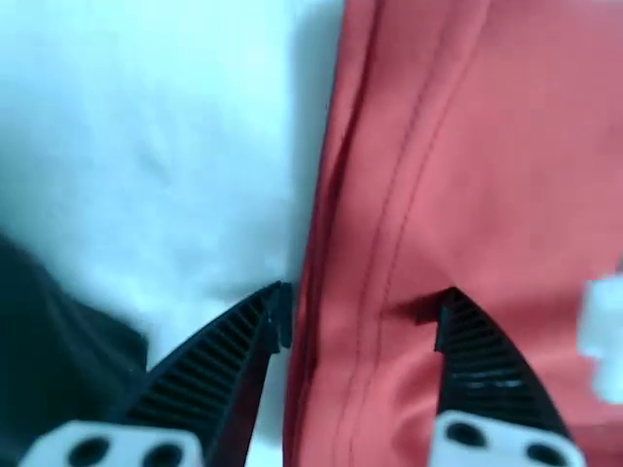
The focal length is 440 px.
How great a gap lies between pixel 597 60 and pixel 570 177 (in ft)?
0.088

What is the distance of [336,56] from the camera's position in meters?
0.096

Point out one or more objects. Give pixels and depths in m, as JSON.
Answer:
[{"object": "red shirt", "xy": [467, 146], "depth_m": 0.105}]

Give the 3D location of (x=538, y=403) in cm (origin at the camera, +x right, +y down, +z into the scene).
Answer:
(4.3, 3.2, 8.3)

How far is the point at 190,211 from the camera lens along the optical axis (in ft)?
0.361

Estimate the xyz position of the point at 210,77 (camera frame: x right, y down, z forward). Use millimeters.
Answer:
(-21, -33, 93)

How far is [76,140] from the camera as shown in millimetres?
101

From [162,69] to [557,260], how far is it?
0.357 feet

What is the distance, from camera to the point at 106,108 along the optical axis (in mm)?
97

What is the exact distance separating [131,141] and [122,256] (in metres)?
0.032

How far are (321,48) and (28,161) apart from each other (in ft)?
0.233

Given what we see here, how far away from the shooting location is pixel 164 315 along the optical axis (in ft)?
0.409

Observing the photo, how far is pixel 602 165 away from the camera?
10.7 cm

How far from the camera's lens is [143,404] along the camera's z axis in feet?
0.279

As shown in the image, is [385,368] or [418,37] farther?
[385,368]

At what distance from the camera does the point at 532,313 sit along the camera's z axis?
125 mm

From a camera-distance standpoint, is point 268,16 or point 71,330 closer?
point 268,16
